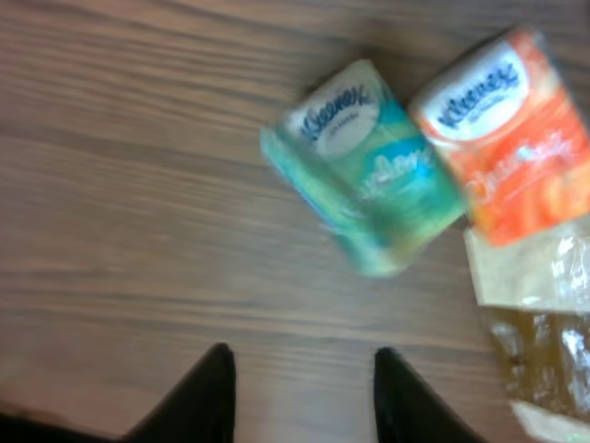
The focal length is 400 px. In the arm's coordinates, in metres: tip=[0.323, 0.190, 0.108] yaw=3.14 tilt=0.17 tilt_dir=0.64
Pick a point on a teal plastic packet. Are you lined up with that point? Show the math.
Teal plastic packet: at (347, 148)
Spot straight below the gripper: (342, 206)
Offset right in the image ≈ 0.001 m
Offset up in the image ≈ 0.024 m
Image right, in the arm's axes = (cos(yaw), sin(yaw)) = (cos(3.14), sin(3.14)) = (-1.000, 0.002)
Image up, in the arm's axes = (-sin(yaw), cos(yaw)) = (-0.002, -1.000)
Move = offset right × image right + offset up × image up = 0.001 × (-1.000, 0.002) + 0.024 × (-0.002, -1.000) = (-0.001, -0.024) m
Goal = tip + move = (0.323, 0.190) + (-0.001, -0.024) = (0.322, 0.166) m
Length of the move = √((-0.001)² + (-0.024)²) = 0.024 m
Lined up (within 0.02 m)? 0.024 ≥ 0.02, so no
